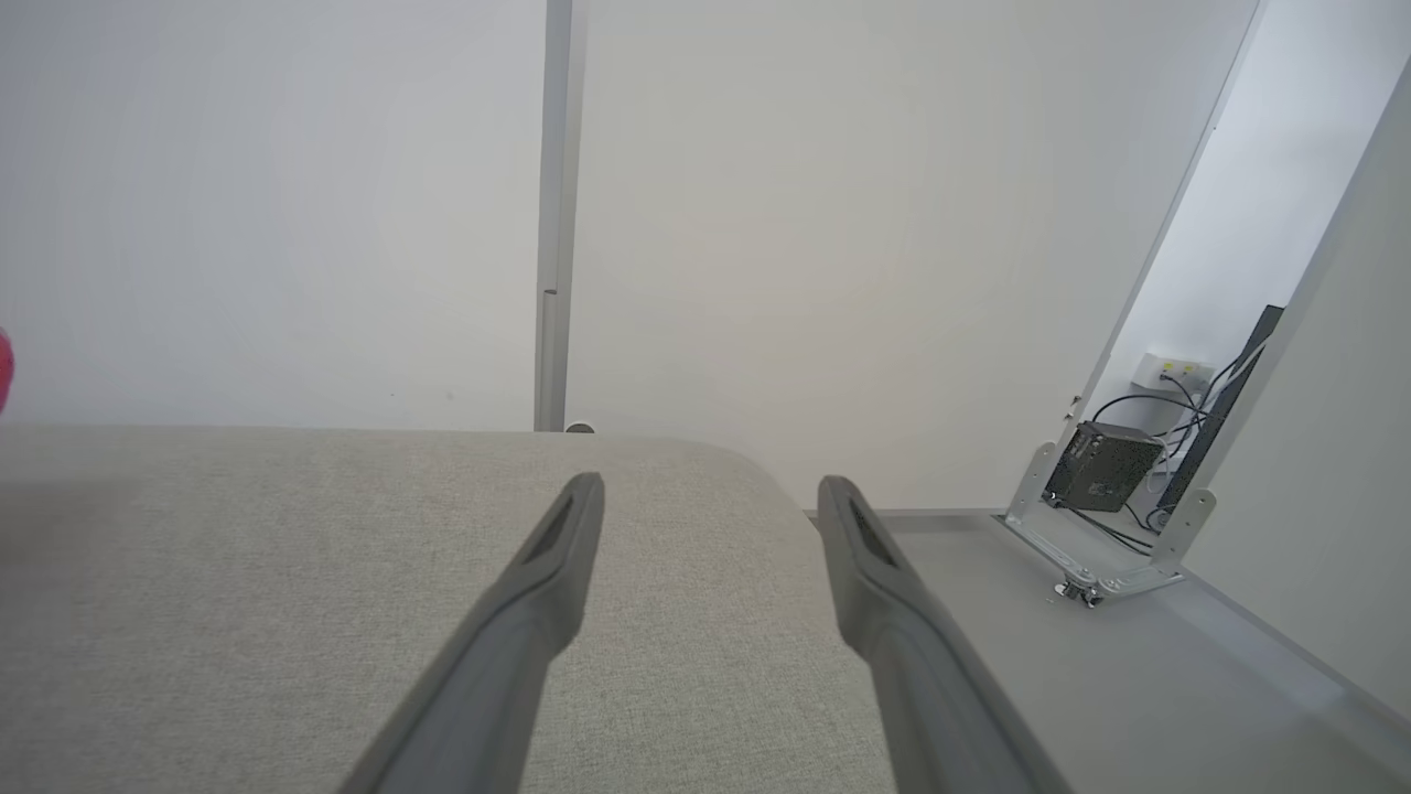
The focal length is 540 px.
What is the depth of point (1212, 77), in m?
0.767
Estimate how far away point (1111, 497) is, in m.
1.304
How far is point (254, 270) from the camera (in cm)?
56.1
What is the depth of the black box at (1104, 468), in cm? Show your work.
Real span ≈ 22.5 cm
Opposite edges: (1083, 510), (1126, 427)
Span in the image = √((1126 - 1083)² + (510 - 427)²) = 93 px
Distance = focal length · real span / span in the image = 540 · 22.5 / 93 = 130.6 cm
